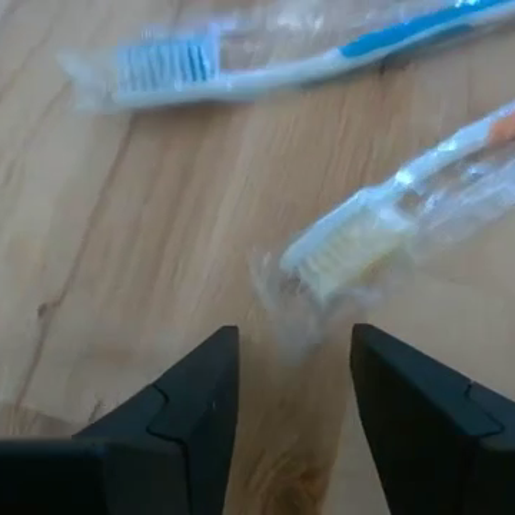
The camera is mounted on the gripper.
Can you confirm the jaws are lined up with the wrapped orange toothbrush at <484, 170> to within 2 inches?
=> No
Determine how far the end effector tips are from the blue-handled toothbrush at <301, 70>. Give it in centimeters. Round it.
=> About 8 centimeters
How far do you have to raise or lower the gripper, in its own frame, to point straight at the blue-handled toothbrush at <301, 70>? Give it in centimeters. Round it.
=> Up 6 centimeters
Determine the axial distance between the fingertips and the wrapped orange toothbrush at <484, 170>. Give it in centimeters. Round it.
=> About 3 centimeters
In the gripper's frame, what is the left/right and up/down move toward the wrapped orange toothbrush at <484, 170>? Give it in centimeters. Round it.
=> Right 5 centimeters, up 4 centimeters
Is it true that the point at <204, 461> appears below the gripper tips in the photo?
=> Yes
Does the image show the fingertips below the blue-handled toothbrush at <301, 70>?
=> Yes
